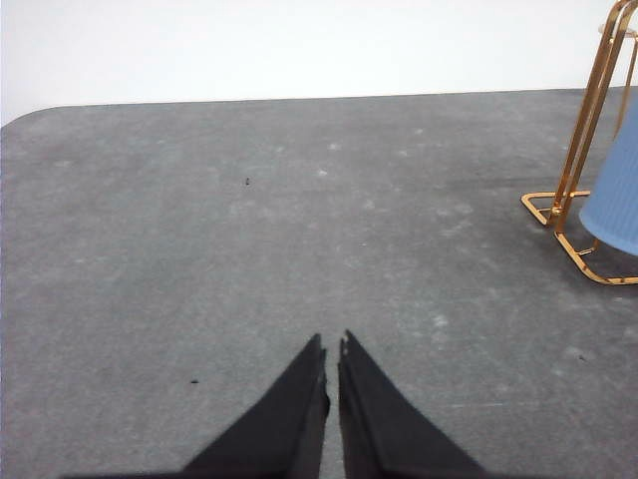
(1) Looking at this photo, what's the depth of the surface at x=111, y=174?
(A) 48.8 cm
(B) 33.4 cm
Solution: (A)
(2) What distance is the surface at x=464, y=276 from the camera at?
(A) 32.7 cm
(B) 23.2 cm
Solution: (A)
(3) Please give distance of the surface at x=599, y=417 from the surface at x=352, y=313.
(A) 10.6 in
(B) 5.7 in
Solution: (B)
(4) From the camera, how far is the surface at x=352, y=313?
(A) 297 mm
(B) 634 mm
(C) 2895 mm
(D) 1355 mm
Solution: (A)
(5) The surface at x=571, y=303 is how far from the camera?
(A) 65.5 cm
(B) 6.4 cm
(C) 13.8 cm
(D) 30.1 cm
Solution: (D)
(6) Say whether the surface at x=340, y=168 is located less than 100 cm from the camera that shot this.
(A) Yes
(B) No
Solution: (A)
